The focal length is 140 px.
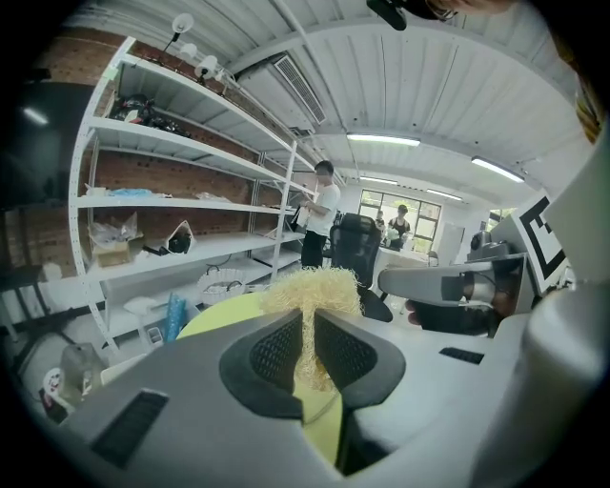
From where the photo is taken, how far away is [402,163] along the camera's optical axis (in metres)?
3.25

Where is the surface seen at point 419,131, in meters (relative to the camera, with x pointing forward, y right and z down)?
(1.741, 1.970, -1.877)

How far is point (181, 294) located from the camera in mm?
1031

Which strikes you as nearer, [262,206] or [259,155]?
[259,155]

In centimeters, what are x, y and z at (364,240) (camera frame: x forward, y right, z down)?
(132.3, 56.2, 1.1)

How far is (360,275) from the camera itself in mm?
1319

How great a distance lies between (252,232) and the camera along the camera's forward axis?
225.7 cm

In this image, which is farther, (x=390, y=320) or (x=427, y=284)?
(x=390, y=320)

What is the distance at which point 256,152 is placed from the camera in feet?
6.35

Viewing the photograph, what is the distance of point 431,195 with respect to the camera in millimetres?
4496

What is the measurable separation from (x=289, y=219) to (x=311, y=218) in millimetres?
1448

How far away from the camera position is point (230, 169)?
152.9cm

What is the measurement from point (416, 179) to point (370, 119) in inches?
104.54

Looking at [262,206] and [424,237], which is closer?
[262,206]

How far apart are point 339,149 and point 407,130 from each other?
1.89m

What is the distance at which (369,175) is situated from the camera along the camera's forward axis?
175.67 inches

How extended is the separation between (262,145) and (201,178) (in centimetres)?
91.7
